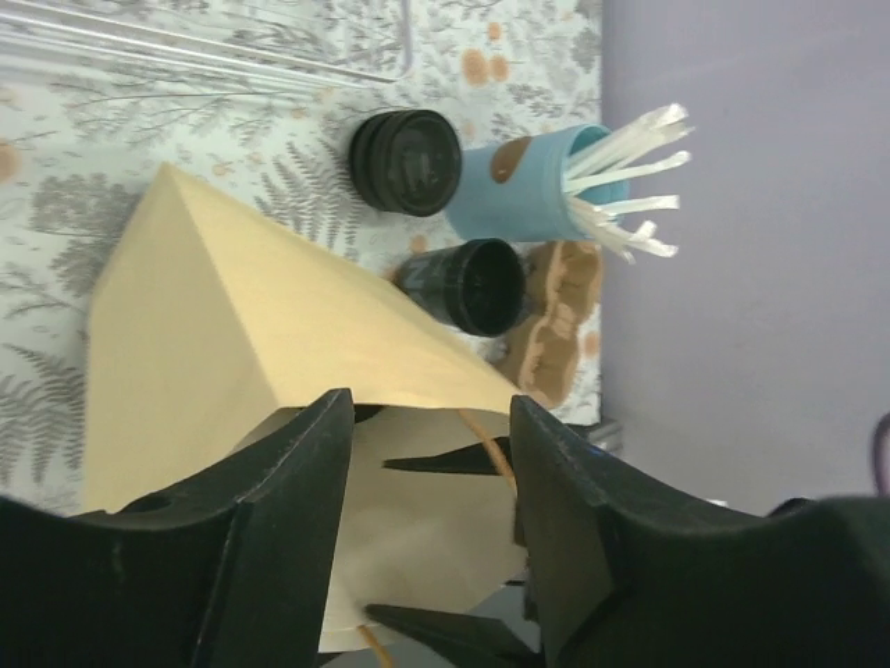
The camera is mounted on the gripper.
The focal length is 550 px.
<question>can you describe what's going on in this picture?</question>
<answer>a dark gripper is reaching in near a big beige, paper-like object with an open end, sitting on a pale surface printed with leaves and orange dots. around it are a couple of small black containers, a light blue one full of white sticks, and a brown molded tray. a plain pale purple-grey area fills the right side.</answer>
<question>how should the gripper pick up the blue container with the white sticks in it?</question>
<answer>grip it gently around the sides and keep it steady so the sticks don't fall out.</answer>
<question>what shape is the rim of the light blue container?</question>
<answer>round</answer>
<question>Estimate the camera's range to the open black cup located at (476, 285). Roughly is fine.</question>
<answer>52 centimetres</answer>
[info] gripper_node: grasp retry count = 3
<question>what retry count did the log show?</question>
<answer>3 retries</answer>
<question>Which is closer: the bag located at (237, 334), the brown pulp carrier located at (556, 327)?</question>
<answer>The bag</answer>
